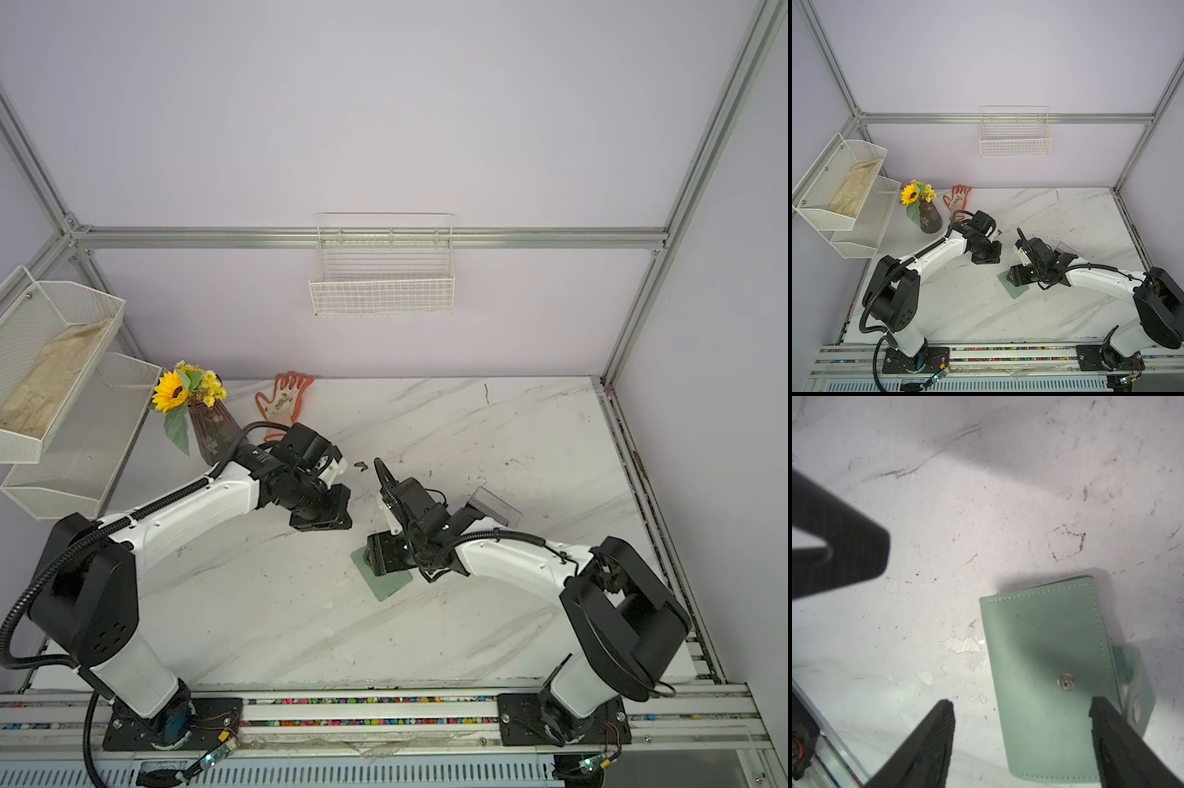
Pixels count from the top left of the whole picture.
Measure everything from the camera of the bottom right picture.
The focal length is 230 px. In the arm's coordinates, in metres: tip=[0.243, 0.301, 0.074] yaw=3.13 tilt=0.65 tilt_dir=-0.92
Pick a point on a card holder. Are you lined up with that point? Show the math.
Card holder: pixel (1043, 651)
Where the gripper would land if lowered straight down: (1045, 684)
Gap right in the picture ≈ -0.002 m
Gap up in the picture ≈ 0.017 m
Picture right, in the arm's axes = (cos(yaw), sin(yaw)) = (cos(3.13), sin(3.13)) = (-1.000, 0.012)
Picture up, in the arm's axes = (-sin(yaw), cos(yaw)) = (-0.012, -1.000)
Move = gap right * picture right + gap up * picture up = -0.002 * (-1.000, 0.012) + 0.017 * (-0.012, -1.000) = (0.002, -0.017) m
New position = tip + move = (0.243, 0.301) + (0.002, -0.017) = (0.245, 0.284) m
Length of the move = sqrt(0.002^2 + (-0.017)^2) = 0.017 m
Lined up (within 0.02 m)? 0.017 < 0.02, so yes
